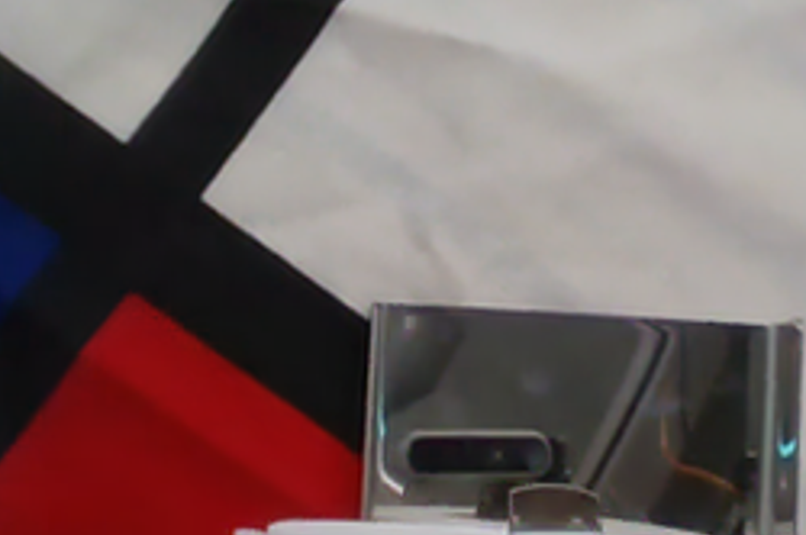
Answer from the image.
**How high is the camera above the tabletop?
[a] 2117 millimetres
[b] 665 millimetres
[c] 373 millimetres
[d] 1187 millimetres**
c

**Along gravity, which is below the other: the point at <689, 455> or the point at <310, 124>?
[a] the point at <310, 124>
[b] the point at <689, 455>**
a

